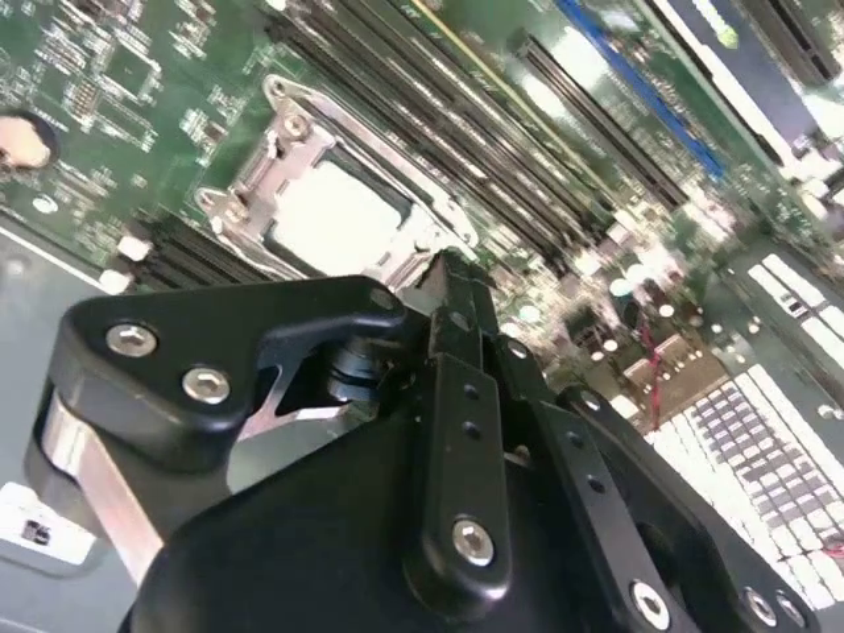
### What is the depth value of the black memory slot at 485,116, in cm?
19.3 cm

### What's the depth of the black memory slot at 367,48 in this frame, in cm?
18.1 cm

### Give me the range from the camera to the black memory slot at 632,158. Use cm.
19.4 cm

